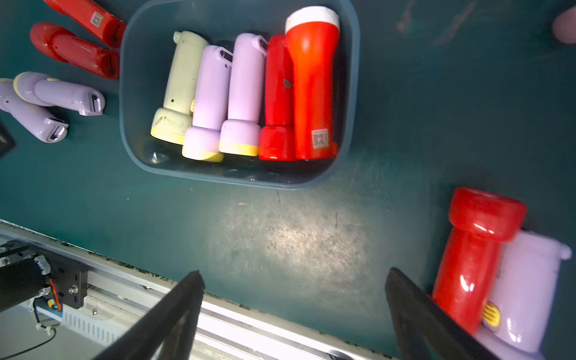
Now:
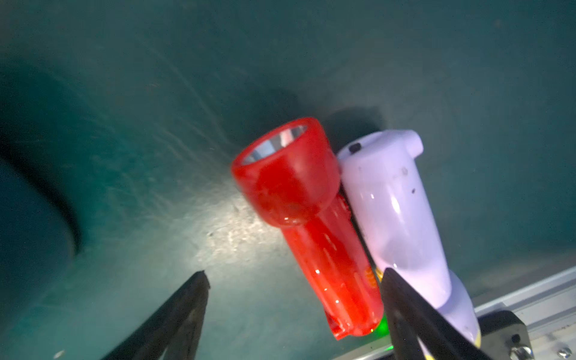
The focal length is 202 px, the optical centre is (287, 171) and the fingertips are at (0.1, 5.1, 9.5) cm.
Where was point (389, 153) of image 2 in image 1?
[550, 245]
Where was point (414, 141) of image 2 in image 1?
[567, 251]
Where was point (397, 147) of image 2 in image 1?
[553, 245]
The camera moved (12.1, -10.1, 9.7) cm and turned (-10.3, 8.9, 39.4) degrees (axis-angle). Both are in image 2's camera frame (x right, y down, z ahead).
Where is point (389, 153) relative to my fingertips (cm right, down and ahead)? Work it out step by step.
Match in image 1: (550, 245)
Lens distortion: small, but non-square pixels can throw off triangulation
Estimated depth ≈ 8.9 cm
Right of the camera = (x - centre x) × depth / focal length = (389 - 287) × 8.9 / 202 = 4.5 cm
Down from the camera = (y - centre y) × depth / focal length = (153 - 171) × 8.9 / 202 = -0.8 cm
Offset = (right, down, depth) - fingertips = (4.5, -0.8, 8.9) - (0.1, 5.1, 9.5) = (4.4, -5.9, -0.6) cm
Would the fingertips close on that exact spot? no
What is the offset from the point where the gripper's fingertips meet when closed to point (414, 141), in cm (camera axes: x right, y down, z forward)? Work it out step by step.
Match in image 1: (567, 251)
Lens distortion: small, but non-square pixels can throw off triangulation
Estimated depth ≈ 9.2 cm
Right of the camera = (x - centre x) × depth / focal length = (414 - 287) × 9.2 / 202 = 5.8 cm
Down from the camera = (y - centre y) × depth / focal length = (141 - 171) × 9.2 / 202 = -1.4 cm
Offset = (right, down, depth) - fingertips = (5.8, -1.4, 9.2) - (0.1, 5.1, 9.5) = (5.7, -6.5, -0.3) cm
Would the fingertips close on that exact spot? no
